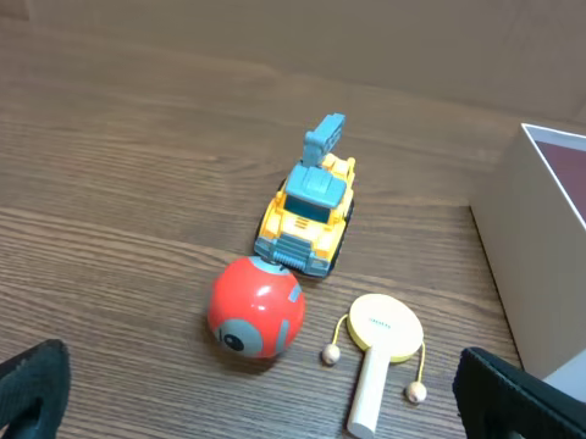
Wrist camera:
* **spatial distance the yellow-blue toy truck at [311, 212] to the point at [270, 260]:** 4.7 cm
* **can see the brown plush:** No
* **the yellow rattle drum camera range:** 25.0 cm
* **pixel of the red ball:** [258, 310]
